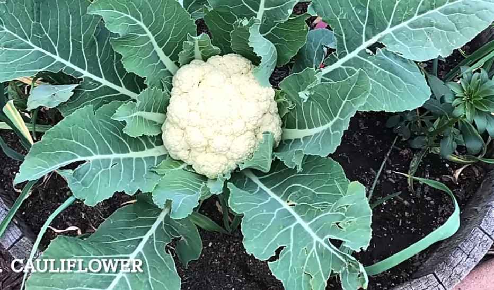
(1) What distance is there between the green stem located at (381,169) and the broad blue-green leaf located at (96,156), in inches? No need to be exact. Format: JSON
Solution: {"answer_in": 17}
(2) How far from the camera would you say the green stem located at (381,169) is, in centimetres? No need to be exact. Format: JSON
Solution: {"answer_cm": 113}
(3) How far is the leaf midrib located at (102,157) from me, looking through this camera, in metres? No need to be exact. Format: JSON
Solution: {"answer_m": 0.90}
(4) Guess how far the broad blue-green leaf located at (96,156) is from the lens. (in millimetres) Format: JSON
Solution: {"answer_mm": 893}
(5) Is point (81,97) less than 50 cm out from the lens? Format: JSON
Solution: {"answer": false}
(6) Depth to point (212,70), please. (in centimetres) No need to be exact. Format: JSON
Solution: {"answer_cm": 94}
